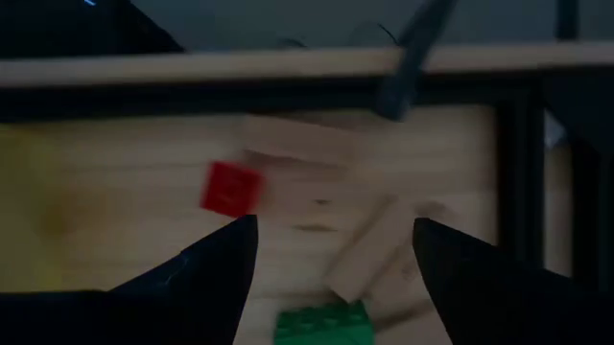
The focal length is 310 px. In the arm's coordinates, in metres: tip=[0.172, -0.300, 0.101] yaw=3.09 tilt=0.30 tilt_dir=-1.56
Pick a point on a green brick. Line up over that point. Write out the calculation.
Green brick: pixel (323, 322)
Going straight down, the gripper lands at: (328, 191)
Gap right in the image ≈ -0.004 m
Gap up in the image ≈ -0.082 m
Image right, in the arm's axes = (cos(yaw), sin(yaw)) = (cos(3.09), sin(3.09)) = (-0.999, 0.052)
Image up, in the arm's axes = (-sin(yaw), cos(yaw)) = (-0.052, -0.999)
Move = gap right * image right + gap up * image up = -0.004 * (-0.999, 0.052) + (-0.082) * (-0.052, -0.999) = (0.008, 0.082) m
Goal = tip + move = (0.172, -0.300) + (0.008, 0.082) = (0.180, -0.218) m
Length of the move = sqrt(0.008^2 + 0.082^2) = 0.082 m
Lined up before moving (within 0.02 m)? 0.082 >= 0.02, so no
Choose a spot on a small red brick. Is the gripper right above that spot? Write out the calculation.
Small red brick: pixel (228, 188)
Going straight down, the gripper lands at: (328, 191)
Gap right in the image ≈ -0.064 m
Gap up in the image ≈ 0.004 m
Image right, in the arm's axes = (cos(yaw), sin(yaw)) = (cos(3.09), sin(3.09)) = (-0.999, 0.052)
Image up, in the arm's axes = (-sin(yaw), cos(yaw)) = (-0.052, -0.999)
Move = gap right * image right + gap up * image up = -0.064 * (-0.999, 0.052) + 0.004 * (-0.052, -0.999) = (0.064, -0.007) m
Goal = tip + move = (0.172, -0.300) + (0.064, -0.007) = (0.236, -0.307) m
Length of the move = sqrt(0.064^2 + (-0.007)^2) = 0.064 m
Lined up (within 0.02 m)? 0.064 >= 0.02, so no
